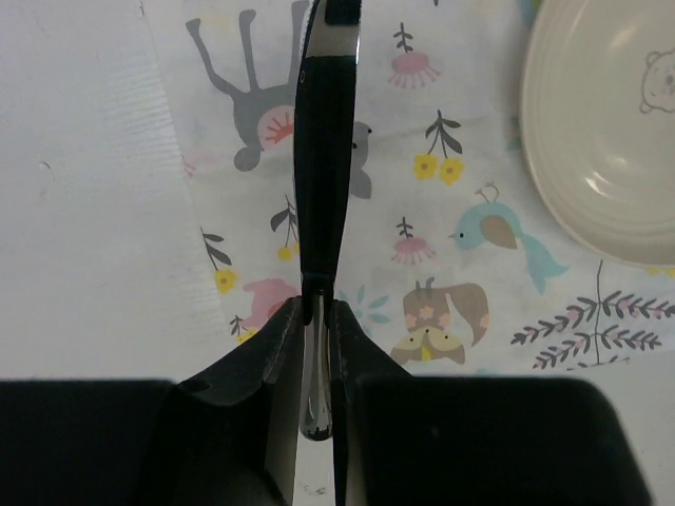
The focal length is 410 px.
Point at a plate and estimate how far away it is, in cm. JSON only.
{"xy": [598, 79], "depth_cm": 21.0}
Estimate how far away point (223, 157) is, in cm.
20.9
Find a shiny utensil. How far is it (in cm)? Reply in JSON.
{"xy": [327, 79], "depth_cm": 12.1}
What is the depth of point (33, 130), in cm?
19.7
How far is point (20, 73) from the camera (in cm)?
18.8
